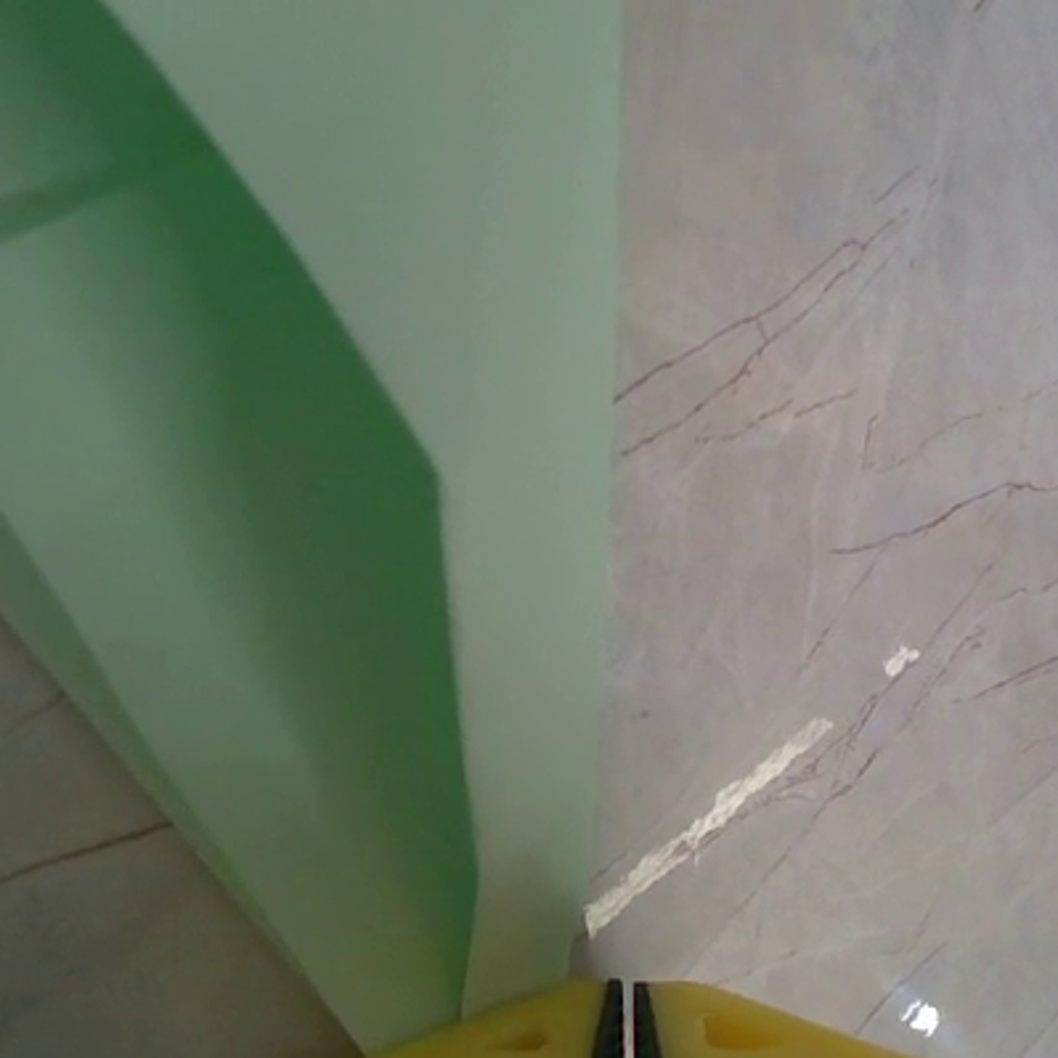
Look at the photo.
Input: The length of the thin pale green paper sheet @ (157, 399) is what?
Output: 2.1 inches
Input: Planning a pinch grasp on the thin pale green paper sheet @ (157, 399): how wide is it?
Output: 0.9 inches
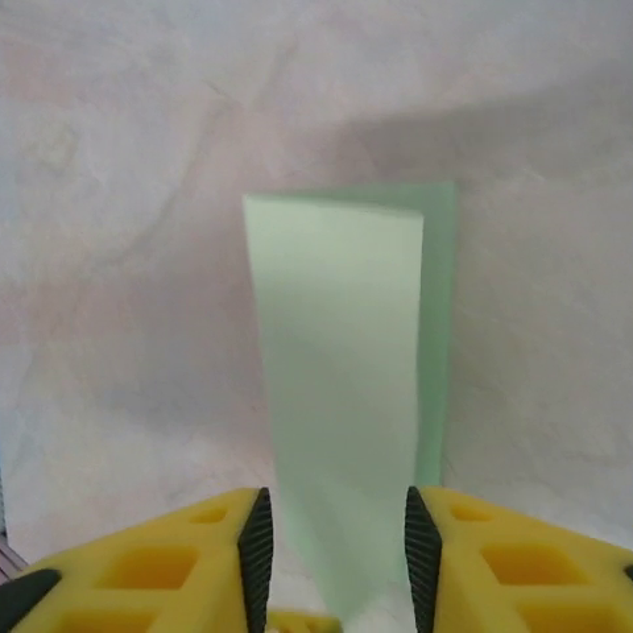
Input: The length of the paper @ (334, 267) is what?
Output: 8.5 inches
